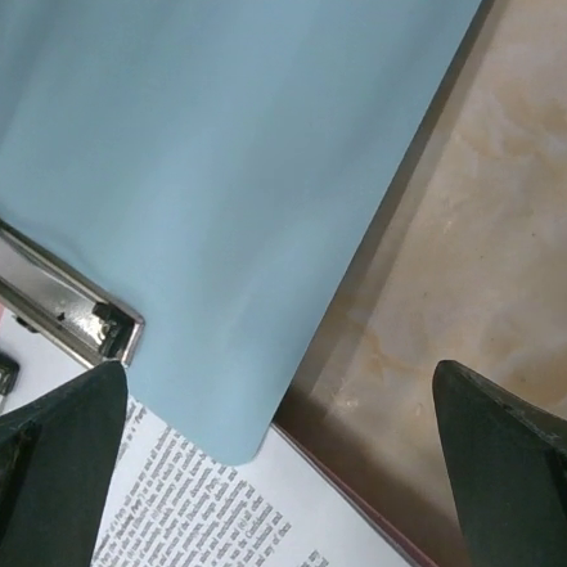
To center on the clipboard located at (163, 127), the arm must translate left.
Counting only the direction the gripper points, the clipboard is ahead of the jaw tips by 0.095 meters.
